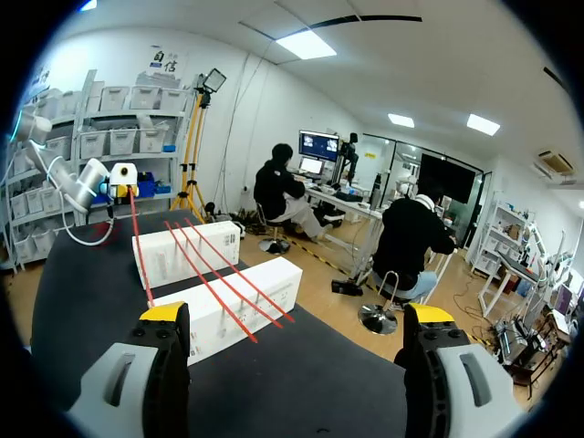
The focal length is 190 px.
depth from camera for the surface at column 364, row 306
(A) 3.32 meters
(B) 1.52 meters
B
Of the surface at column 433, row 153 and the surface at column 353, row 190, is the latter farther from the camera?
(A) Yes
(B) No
B
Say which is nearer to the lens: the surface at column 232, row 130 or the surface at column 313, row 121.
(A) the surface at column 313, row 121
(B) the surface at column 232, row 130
B
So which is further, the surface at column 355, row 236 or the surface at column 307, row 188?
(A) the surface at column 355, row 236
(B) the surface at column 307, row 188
A
